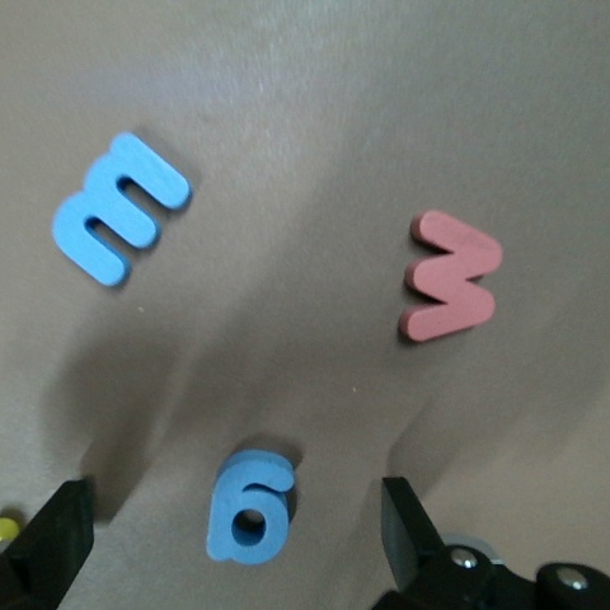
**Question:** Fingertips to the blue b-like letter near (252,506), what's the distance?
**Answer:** Roughly 2 cm.

